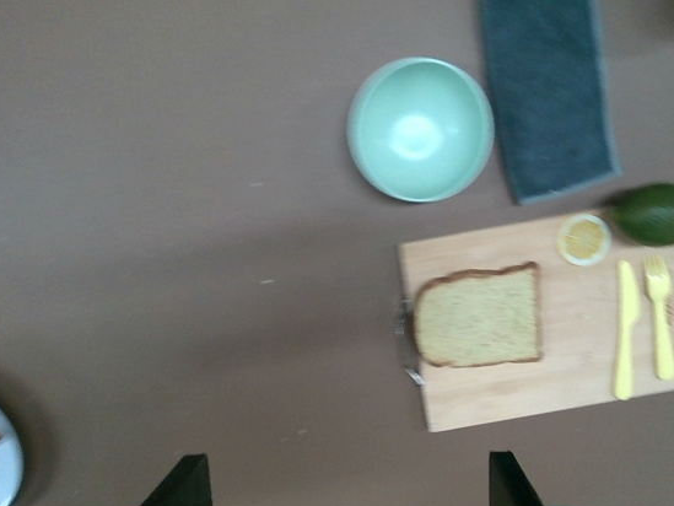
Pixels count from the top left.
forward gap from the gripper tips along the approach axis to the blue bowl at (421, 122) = 35.6 cm
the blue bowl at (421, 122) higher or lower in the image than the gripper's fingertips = higher
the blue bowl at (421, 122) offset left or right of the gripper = 5.5 cm to the right
